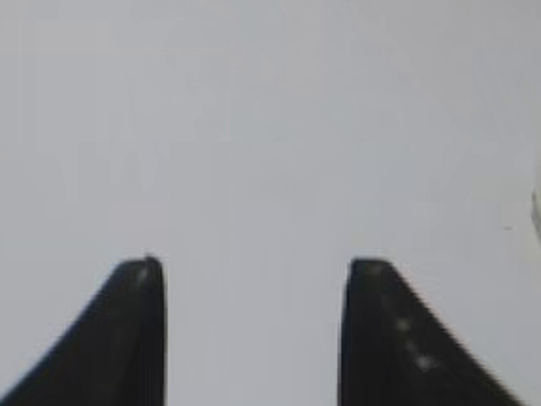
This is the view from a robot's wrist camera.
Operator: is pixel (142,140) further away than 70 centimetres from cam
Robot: No
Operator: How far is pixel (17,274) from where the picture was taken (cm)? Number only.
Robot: 40
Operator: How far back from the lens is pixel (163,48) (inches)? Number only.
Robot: 19
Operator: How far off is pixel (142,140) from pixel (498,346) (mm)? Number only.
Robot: 182
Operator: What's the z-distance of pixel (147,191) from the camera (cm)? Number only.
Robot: 42
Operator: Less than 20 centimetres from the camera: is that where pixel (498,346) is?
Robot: No
